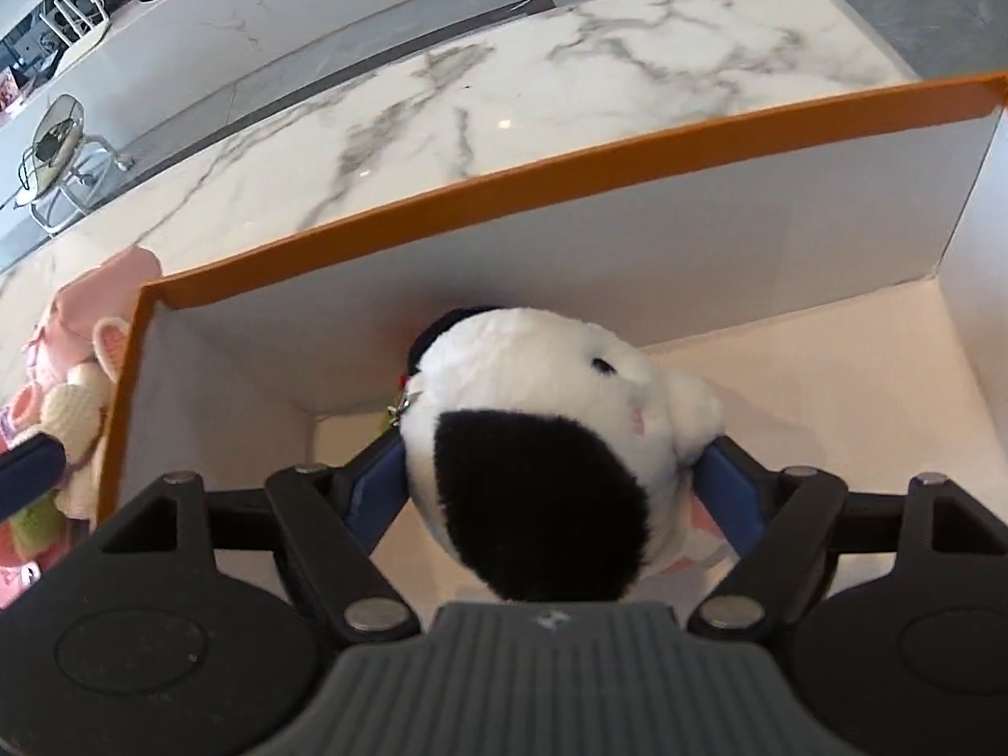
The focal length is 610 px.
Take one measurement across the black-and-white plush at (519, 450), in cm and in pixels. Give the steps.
Physical size ≈ 6.1 cm
Endpoints: (401, 409), (687, 510)
Apparent size = √((687 − 401)² + (510 − 409)²) = 303 px
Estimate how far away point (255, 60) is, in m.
1.291
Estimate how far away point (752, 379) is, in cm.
22.6
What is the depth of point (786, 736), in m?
0.039
